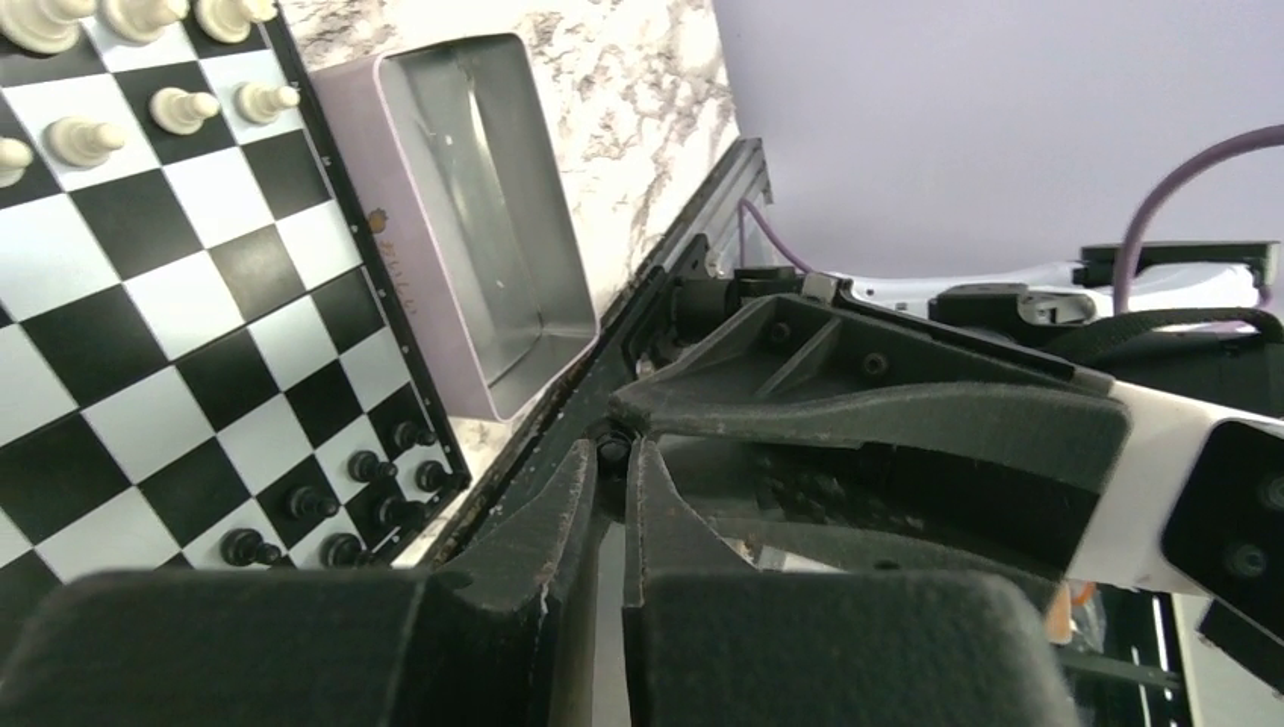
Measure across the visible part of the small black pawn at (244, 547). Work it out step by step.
Physical size ≈ 2.2 cm
Edge pixels: (220, 547), (277, 547)
Size in the image = 277 - 220 = 57 px
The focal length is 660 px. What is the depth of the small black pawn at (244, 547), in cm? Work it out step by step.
Depth = focal length * physical size / size in the image = 660 * 2.2 / 57 = 25.5 cm
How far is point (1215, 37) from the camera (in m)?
0.592
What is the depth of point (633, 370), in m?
0.571
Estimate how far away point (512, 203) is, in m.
0.411
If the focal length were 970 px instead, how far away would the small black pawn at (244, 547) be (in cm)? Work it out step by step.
Depth = focal length * physical size / size in the image = 970 * 2.2 / 57 = 37.4 cm
